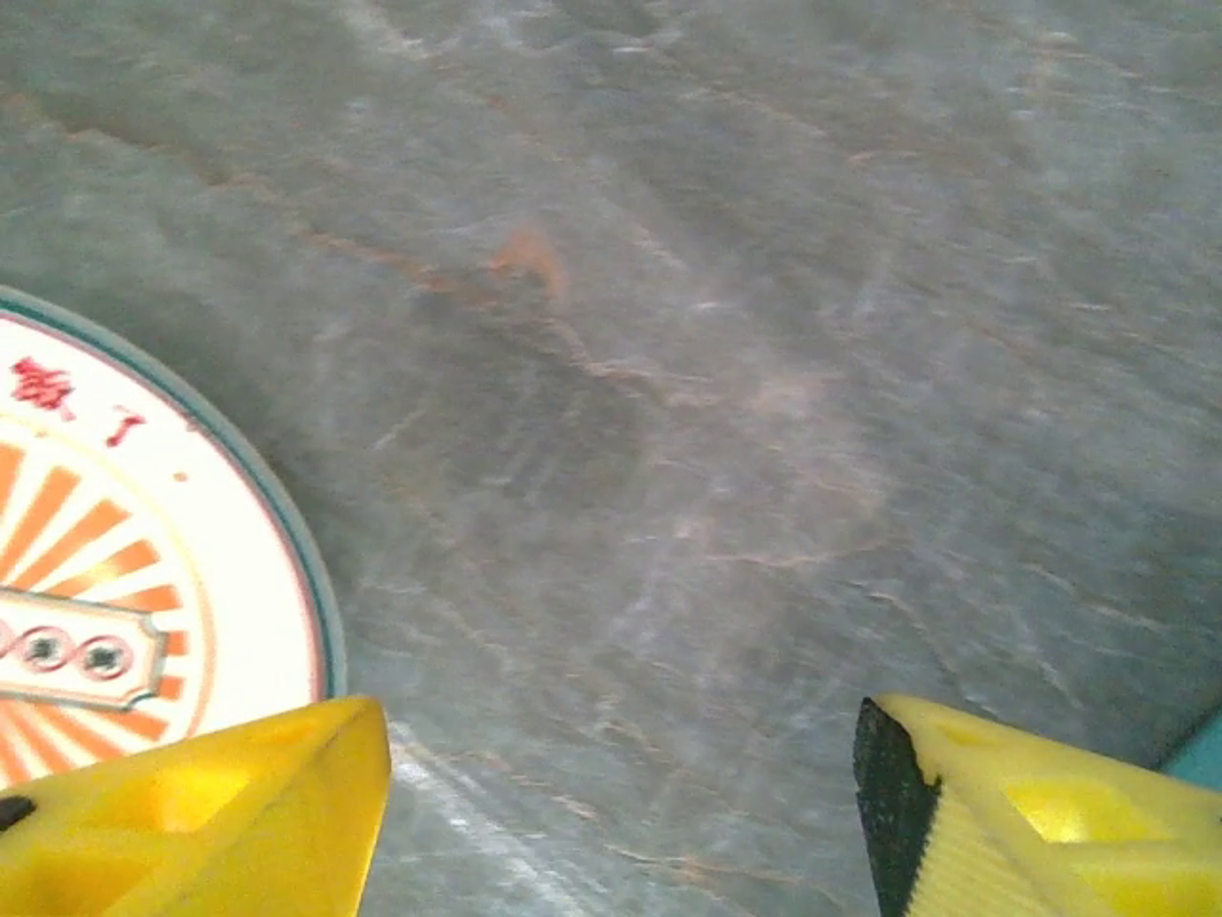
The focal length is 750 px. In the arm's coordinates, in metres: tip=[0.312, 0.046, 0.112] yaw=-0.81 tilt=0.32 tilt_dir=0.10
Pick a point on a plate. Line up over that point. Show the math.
Plate: pixel (167, 602)
Where the gripper would land: (534, 518)
Offset right in the picture ≈ -0.087 m
Offset up in the picture ≈ -0.013 m
Picture right, in the arm's axes = (cos(yaw), sin(yaw)) = (cos(-0.81), sin(-0.81)) = (0.689, -0.724)
Picture up, in the arm's axes = (-sin(yaw), cos(yaw)) = (0.724, 0.689)
Move = offset right · picture right + offset up · picture up = -0.087 · (0.689, -0.724) + (-0.013) · (0.724, 0.689) = (-0.069, 0.054) m
Goal = tip + move = (0.312, 0.046) + (-0.069, 0.054) = (0.243, 0.100) m
Length of the move = √((-0.069)² + 0.054²) = 0.088 m
Lined up already (within 0.02 m)? 0.088 ≥ 0.02, so no
